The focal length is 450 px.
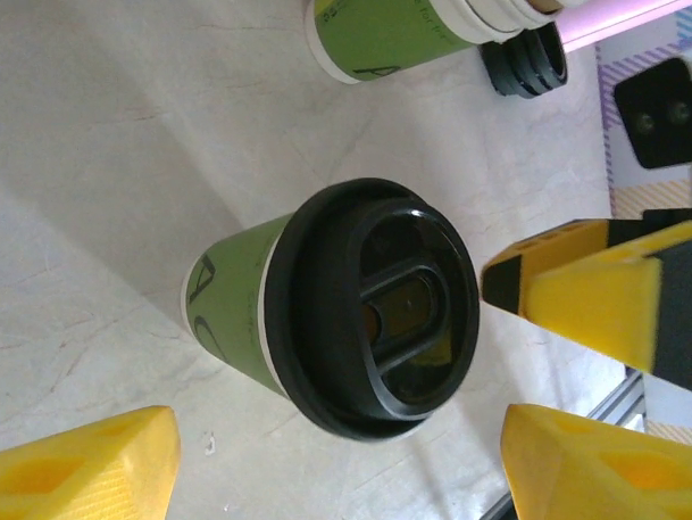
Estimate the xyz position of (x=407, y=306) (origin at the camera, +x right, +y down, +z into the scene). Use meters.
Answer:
(0.020, 0.016, 0.150)

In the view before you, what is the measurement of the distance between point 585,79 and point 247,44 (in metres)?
0.490

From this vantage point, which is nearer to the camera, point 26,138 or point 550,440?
point 550,440

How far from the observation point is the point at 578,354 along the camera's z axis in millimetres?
526

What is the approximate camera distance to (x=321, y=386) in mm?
133

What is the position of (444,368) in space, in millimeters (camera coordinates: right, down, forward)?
(34, 37, 154)

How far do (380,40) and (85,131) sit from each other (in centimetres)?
15.6

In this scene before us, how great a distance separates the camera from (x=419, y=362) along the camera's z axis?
15.3cm

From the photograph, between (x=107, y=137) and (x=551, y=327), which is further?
(x=107, y=137)

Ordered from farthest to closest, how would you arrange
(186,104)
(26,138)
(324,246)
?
(186,104)
(26,138)
(324,246)

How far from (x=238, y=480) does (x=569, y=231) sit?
210mm

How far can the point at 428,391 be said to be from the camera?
5.73 inches

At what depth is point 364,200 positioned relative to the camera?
0.147 m

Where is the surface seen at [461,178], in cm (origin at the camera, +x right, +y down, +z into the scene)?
(9.8, -6.9, 38.1)

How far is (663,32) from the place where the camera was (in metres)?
0.587

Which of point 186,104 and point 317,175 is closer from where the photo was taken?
point 186,104

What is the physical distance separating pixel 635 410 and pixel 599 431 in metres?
0.713

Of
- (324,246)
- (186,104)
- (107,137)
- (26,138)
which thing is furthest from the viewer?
(186,104)

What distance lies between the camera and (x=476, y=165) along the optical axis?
396mm

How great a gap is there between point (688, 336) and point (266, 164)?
0.206m

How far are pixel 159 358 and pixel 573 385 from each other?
0.472 m

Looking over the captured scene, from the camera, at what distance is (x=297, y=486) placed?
263 mm

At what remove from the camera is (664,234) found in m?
0.150
